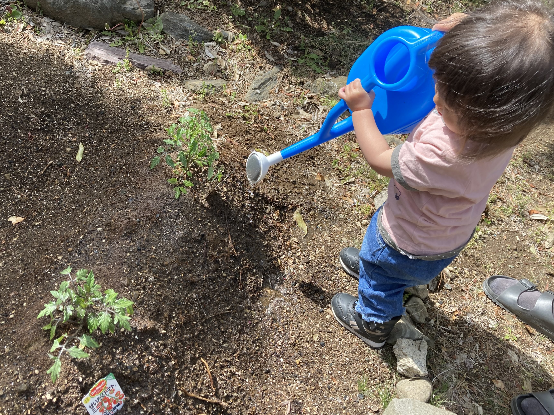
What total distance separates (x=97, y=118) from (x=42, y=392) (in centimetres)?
162

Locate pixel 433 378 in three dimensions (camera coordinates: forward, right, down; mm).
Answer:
(2149, 822, 900)

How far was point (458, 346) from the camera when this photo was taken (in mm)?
2307

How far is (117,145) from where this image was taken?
2412 mm

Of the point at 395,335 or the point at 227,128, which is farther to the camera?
the point at 227,128

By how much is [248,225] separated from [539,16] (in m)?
1.68

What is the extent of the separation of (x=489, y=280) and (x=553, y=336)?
0.44 meters

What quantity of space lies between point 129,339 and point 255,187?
1.17m

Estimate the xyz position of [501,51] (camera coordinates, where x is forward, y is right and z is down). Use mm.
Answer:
(1173, 661, -460)

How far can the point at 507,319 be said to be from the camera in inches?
97.4

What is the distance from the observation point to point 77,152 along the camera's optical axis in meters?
2.35

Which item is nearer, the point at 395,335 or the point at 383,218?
the point at 383,218

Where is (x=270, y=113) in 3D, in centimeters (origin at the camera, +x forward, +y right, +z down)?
(301, -5, -72)

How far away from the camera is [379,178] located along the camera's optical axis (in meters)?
2.87

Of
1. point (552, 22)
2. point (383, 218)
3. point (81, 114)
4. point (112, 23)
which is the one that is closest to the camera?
point (552, 22)

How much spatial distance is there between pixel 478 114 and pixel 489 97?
0.05 m

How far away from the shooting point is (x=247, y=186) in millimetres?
2479

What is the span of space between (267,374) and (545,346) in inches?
65.2

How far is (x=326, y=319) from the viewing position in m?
2.30

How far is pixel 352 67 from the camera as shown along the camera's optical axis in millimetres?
1889

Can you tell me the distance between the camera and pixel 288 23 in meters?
3.69

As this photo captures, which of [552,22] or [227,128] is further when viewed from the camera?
[227,128]

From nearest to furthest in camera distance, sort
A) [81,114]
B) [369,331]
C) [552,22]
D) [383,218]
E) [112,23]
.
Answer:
1. [552,22]
2. [383,218]
3. [369,331]
4. [81,114]
5. [112,23]
